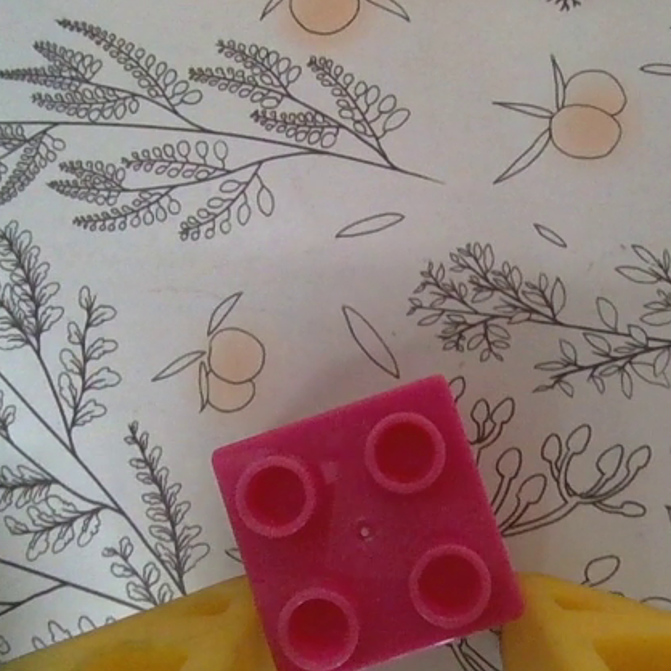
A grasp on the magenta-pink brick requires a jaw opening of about 1.2 in.
